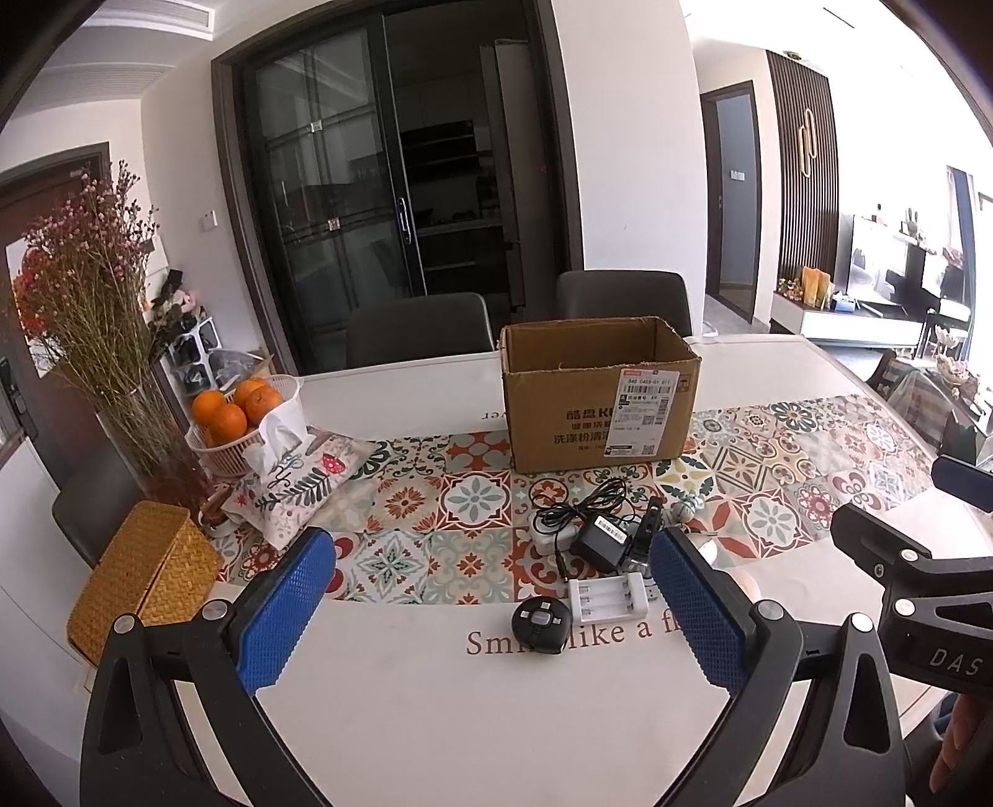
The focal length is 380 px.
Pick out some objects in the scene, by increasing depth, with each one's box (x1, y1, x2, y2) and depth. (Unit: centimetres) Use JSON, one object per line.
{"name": "round black device", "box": [511, 597, 572, 654], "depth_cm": 30.5}
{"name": "white battery charger", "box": [569, 572, 649, 624], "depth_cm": 33.6}
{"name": "black power adapter", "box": [570, 515, 630, 573], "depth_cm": 36.2}
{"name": "brown cardboard box", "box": [500, 317, 701, 473], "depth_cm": 43.2}
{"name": "orange fruit", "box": [208, 403, 248, 446], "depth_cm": 52.4}
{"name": "white plastic basket", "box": [186, 374, 302, 480], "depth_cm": 53.7}
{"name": "orange fruit", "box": [245, 385, 284, 426], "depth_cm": 56.6}
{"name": "orange fruit", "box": [191, 390, 226, 426], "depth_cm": 59.2}
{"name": "orange fruit", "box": [232, 377, 269, 409], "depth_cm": 59.5}
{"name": "black chair", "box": [346, 293, 495, 369], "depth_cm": 88.8}
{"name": "black chair", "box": [556, 269, 692, 337], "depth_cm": 95.4}

